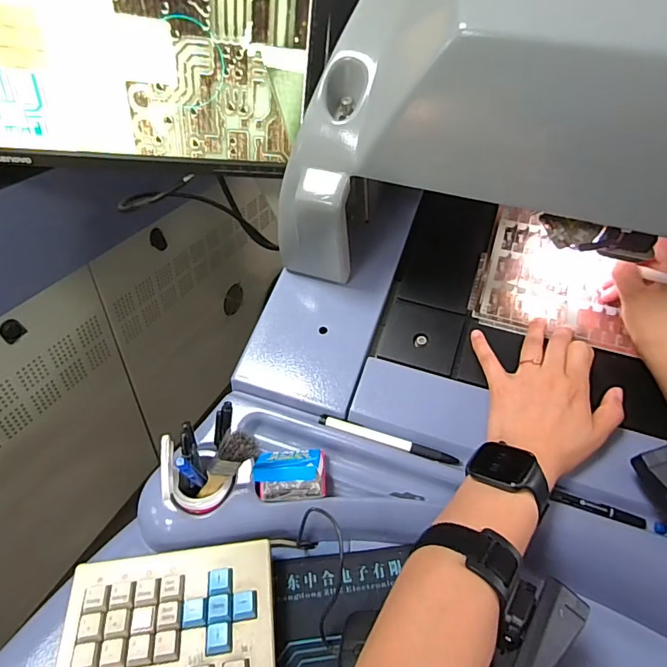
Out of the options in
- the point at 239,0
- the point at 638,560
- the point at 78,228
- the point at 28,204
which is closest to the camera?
the point at 638,560

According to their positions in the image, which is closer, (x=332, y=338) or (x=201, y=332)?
(x=332, y=338)

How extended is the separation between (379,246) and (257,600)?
0.376 m

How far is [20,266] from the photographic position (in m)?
0.676

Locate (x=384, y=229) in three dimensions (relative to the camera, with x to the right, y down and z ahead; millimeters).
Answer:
(60, -123, 542)

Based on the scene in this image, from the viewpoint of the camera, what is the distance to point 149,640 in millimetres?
339

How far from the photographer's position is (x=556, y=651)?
28.8 cm

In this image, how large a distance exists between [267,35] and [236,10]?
1.41 inches

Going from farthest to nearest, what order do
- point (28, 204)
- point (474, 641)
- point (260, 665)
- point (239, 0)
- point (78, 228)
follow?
point (78, 228) > point (28, 204) > point (239, 0) > point (260, 665) > point (474, 641)

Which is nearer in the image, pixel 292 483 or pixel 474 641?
pixel 474 641

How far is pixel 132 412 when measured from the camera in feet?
3.378

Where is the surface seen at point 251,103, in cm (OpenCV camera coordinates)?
(-9.3, -26.0, 51.7)

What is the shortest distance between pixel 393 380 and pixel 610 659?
292mm

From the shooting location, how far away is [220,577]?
36.8cm

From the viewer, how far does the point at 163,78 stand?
487 millimetres

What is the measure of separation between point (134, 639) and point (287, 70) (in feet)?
1.795

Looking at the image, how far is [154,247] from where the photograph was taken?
930mm

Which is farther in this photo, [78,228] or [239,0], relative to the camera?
[78,228]

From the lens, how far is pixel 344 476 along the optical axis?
17.05 inches

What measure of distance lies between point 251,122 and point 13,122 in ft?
0.825

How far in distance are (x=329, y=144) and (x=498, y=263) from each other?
23.5cm

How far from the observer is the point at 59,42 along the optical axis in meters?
0.454

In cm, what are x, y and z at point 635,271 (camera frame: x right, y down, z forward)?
(28.3, -5.8, 42.8)
